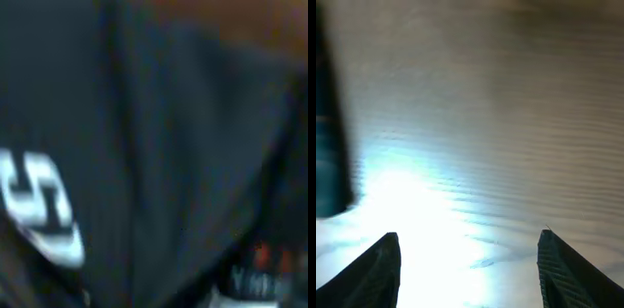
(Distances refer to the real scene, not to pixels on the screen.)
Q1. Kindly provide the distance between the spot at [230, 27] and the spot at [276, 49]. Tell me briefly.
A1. Around 0.6 inches.

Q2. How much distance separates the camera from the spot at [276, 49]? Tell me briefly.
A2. Close to 5.4 inches.

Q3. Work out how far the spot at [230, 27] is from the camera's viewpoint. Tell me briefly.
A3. About 5.3 inches from the camera.

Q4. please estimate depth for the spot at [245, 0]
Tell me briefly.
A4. About 5.1 inches from the camera.

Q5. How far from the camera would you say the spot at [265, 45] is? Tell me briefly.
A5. Estimated at 5.4 inches.

